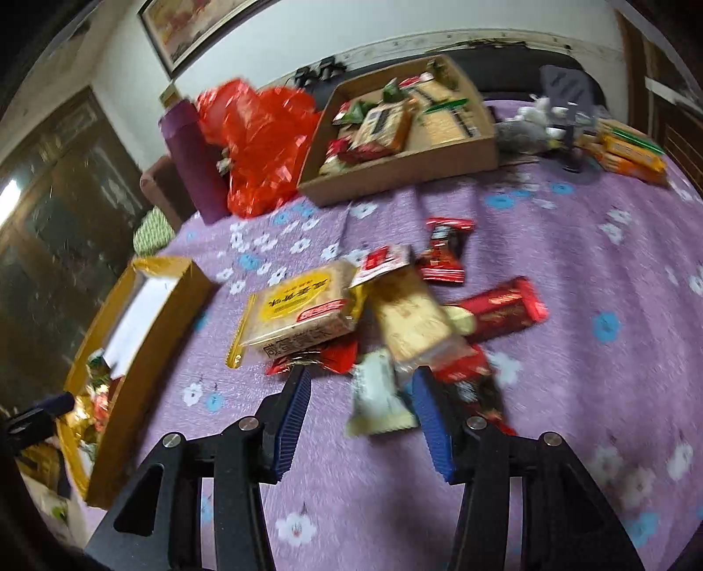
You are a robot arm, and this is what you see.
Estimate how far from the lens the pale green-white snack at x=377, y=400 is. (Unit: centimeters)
13.0
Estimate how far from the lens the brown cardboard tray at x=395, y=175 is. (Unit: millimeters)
231
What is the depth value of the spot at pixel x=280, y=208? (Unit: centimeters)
32.5
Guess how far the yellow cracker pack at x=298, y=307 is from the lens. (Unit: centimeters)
16.8
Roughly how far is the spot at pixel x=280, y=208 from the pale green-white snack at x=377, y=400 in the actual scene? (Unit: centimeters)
28.2
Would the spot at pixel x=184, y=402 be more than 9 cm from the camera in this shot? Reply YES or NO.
YES
